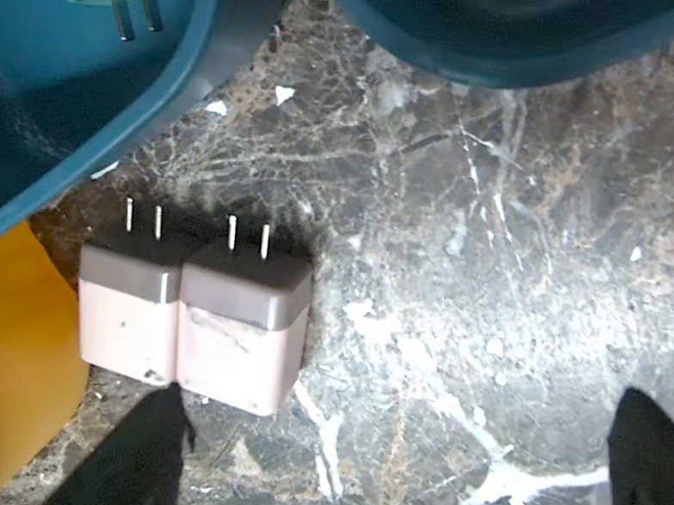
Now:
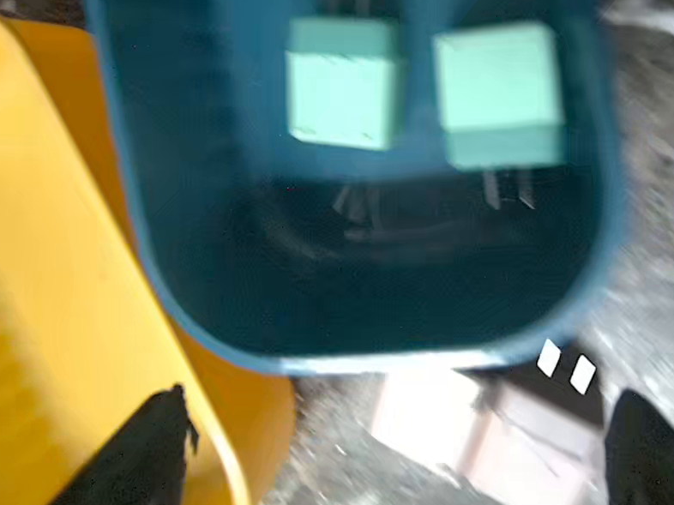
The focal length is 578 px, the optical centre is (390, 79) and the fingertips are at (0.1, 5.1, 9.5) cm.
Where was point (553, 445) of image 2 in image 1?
[236, 318]
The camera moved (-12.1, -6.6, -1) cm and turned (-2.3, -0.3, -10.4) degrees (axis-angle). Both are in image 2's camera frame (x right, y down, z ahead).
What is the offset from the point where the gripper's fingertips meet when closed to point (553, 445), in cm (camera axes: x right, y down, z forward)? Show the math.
Match in image 1: (236, 318)
Lens distortion: small
Corrected for the turn = (236, 318) rotated by (2.3, 0.3, 10.4) degrees = (204, 260)
Shift in x = 204 - 553 = -349 px
Pixels from centre = 204 - 390 = -186 px
Depth = (focal length · move right - pixels from centre · move ahead) / shift = (578 · (-12.1) - (-186) · (-1)) / (-349) = (-6993.8 - 186) / (-349) = -7179.8 / (-349) = 20.6 cm
Right of the camera ≈ 5.8 cm
Down from the camera ≈ 12.2 cm
Offset = (right, down, depth) - fingertips = (5.8, 12.2, 20.6) - (0.1, 5.1, 9.5) = (5.7, 7.1, 11.1) cm
Is that point where the fingertips would close? no
